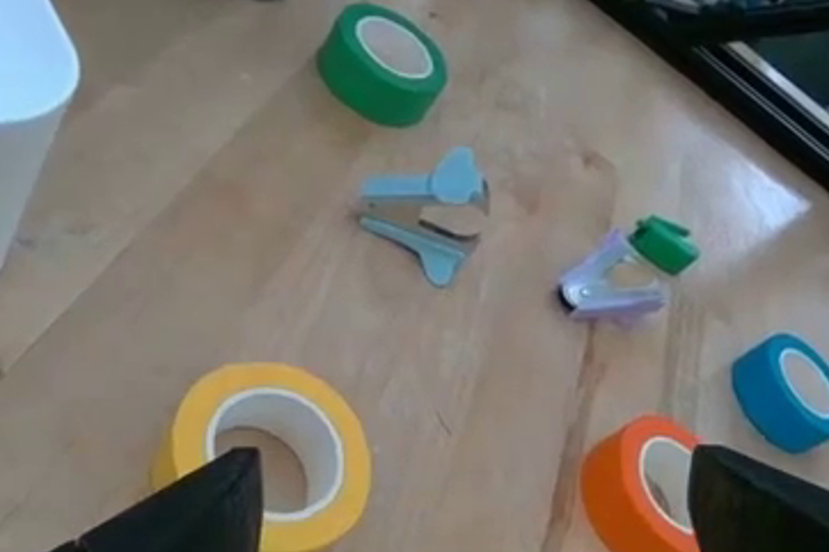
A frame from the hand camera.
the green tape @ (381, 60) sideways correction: Left by 2.2 cm.
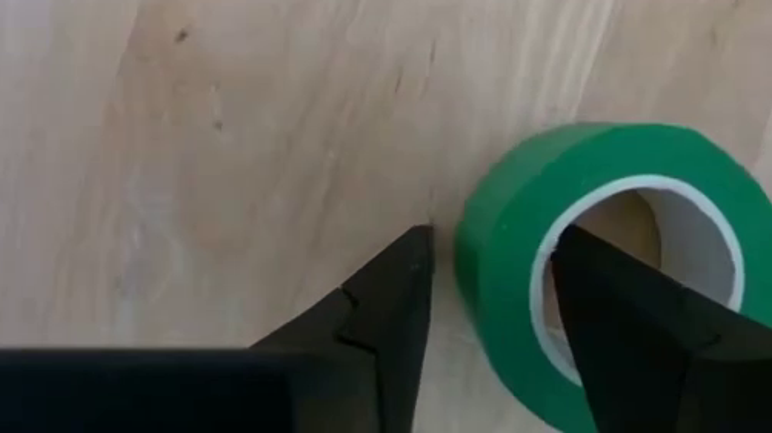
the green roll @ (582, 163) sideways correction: Right by 1.4 cm.
